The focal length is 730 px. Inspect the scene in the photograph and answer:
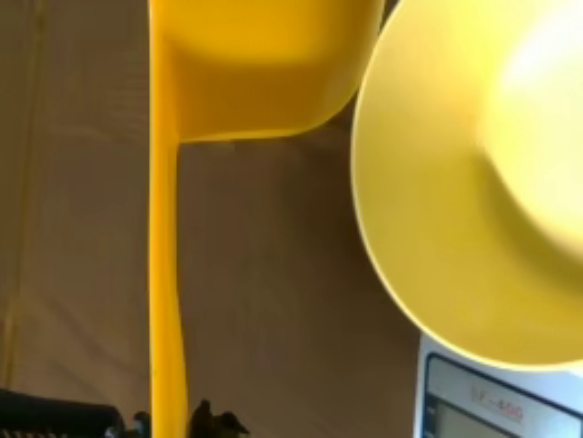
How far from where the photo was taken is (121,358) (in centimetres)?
60.5

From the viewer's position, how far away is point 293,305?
0.408 meters

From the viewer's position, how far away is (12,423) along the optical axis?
0.277 m

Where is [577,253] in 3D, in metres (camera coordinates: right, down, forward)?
(0.081, 0.010, 0.230)

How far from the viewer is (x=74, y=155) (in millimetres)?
739

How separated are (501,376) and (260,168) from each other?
8.41 inches

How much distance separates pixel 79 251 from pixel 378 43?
539 millimetres

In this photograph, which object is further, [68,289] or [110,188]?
[68,289]

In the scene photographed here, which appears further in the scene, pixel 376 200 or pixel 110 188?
pixel 110 188

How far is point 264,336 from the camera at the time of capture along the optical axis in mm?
432

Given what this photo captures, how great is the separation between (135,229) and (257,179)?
0.191 m

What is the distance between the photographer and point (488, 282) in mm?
234

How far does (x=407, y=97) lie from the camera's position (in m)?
0.244

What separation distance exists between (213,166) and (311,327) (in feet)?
0.482

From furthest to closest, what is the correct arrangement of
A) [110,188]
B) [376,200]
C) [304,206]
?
[110,188] → [304,206] → [376,200]

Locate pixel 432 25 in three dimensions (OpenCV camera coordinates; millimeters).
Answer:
(41, -59, 232)

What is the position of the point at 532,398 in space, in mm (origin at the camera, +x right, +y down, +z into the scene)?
(79, 60, 260)

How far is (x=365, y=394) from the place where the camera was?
360 millimetres

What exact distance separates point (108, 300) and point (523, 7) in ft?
1.611

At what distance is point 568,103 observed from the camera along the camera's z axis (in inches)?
9.16

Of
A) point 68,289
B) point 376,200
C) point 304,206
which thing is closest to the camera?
point 376,200

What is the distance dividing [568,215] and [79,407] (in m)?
0.192
